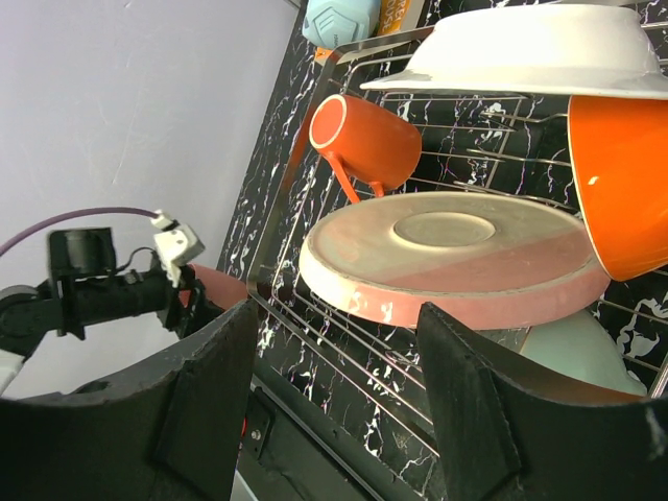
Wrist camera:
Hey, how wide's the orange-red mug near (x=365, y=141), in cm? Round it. 9 centimeters
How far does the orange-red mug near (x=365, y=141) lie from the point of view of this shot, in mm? 404 millimeters
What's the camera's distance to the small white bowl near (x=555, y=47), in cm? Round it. 20 centimeters
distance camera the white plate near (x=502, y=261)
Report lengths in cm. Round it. 24 centimeters
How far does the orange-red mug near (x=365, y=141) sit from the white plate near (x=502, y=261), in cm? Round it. 22 centimeters
